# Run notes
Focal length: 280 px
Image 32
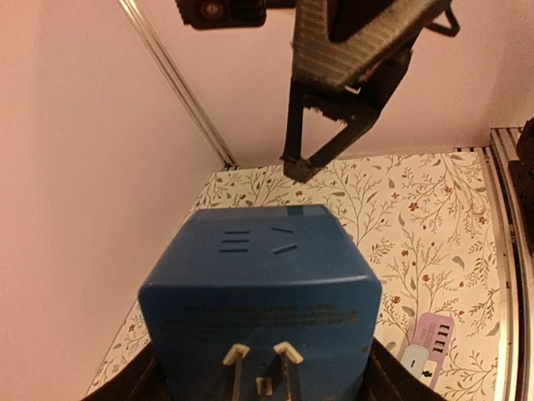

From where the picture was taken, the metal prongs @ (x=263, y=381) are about 7 cm away.
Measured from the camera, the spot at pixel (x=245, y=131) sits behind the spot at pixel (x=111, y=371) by 31 cm.
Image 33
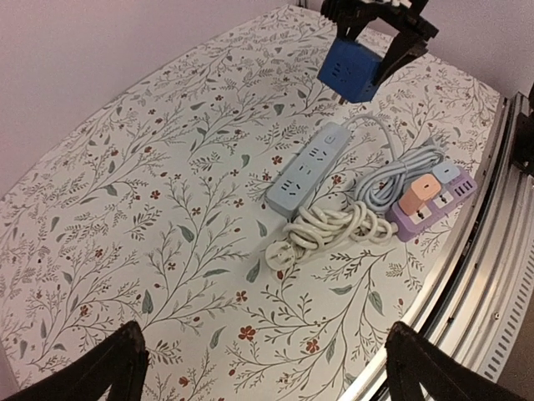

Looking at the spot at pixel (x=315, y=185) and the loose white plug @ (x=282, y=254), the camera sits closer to the loose white plug @ (x=282, y=254).
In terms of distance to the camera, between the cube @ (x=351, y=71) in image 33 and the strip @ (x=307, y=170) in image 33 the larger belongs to the strip.
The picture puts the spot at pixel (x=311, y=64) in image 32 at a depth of 7 cm.
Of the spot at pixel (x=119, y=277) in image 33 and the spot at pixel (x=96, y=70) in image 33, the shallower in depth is the spot at pixel (x=119, y=277) in image 33.
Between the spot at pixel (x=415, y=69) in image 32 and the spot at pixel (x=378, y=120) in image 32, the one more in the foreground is the spot at pixel (x=415, y=69) in image 32.
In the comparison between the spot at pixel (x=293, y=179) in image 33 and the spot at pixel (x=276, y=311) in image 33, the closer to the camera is the spot at pixel (x=276, y=311) in image 33.
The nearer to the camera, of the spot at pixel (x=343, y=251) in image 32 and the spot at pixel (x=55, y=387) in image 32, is the spot at pixel (x=343, y=251) in image 32.
